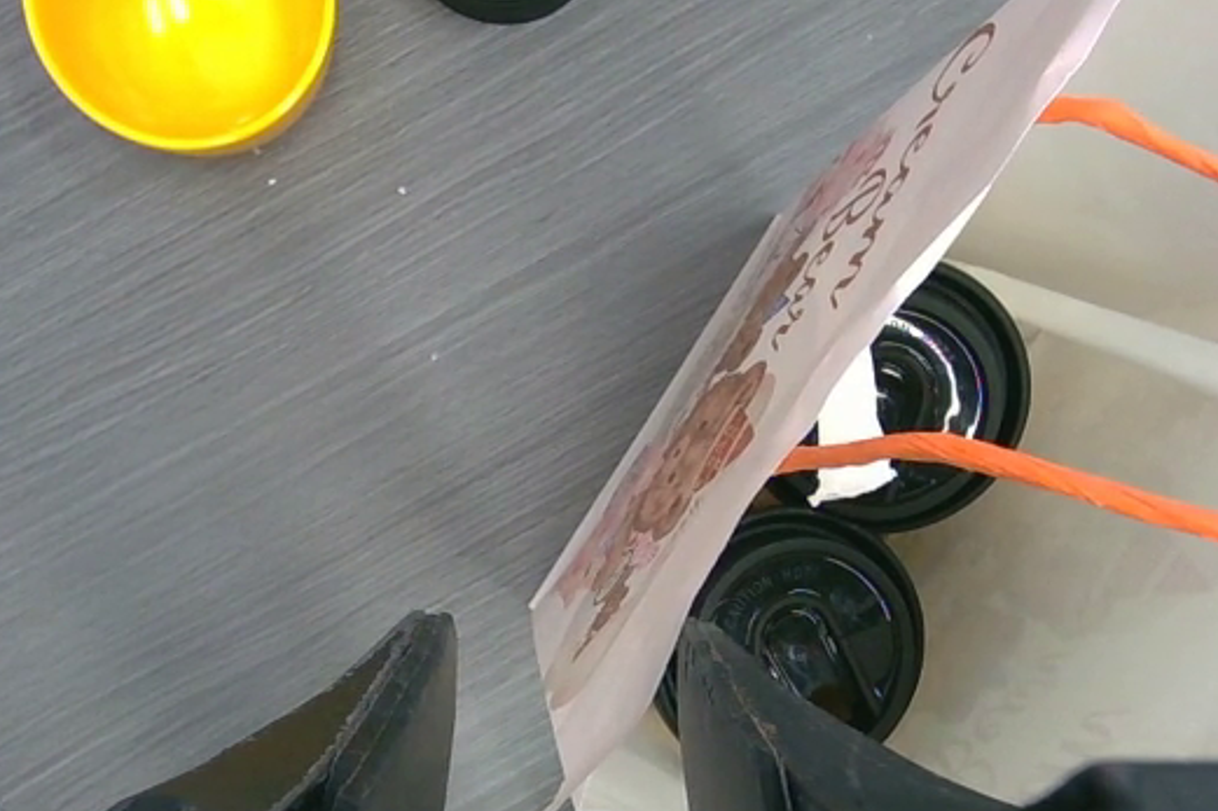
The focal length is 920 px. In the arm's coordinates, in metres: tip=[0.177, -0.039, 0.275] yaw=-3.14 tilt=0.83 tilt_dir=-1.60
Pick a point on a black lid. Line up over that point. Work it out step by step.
Black lid: at (527, 1)
Where the gripper would land: (546, 533)
Error right in the picture: about -0.009 m
Error up in the picture: about 0.222 m
Picture right, in the arm's axes = (cos(yaw), sin(yaw)) = (cos(-3.14), sin(-3.14)) = (-1.000, -0.002)
Picture up, in the arm's axes = (-sin(yaw), cos(yaw)) = (0.002, -1.000)
Move = error right * picture right + error up * picture up = -0.009 * (-1.000, -0.002) + 0.222 * (0.002, -1.000) = (0.009, -0.222) m
Goal = tip + move = (0.177, -0.039) + (0.009, -0.222) = (0.186, -0.261) m
Length of the move = sqrt(0.009^2 + (-0.222)^2) = 0.222 m
Already lined up (within 0.02 m)? 0.222 >= 0.02, so no
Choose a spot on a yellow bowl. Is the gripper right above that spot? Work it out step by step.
Yellow bowl: at (195, 52)
Where the gripper would land: (546, 533)
Error right in the picture: about -0.144 m
Error up in the picture: about 0.197 m
Picture right, in the arm's axes = (cos(yaw), sin(yaw)) = (cos(-3.14), sin(-3.14)) = (-1.000, -0.002)
Picture up, in the arm's axes = (-sin(yaw), cos(yaw)) = (0.002, -1.000)
Move = error right * picture right + error up * picture up = -0.144 * (-1.000, -0.002) + 0.197 * (0.002, -1.000) = (0.144, -0.197) m
Goal = tip + move = (0.177, -0.039) + (0.144, -0.197) = (0.321, -0.236) m
Length of the move = sqrt(0.144^2 + (-0.197)^2) = 0.244 m
Lined up (within 0.02 m)? 0.244 >= 0.02, so no
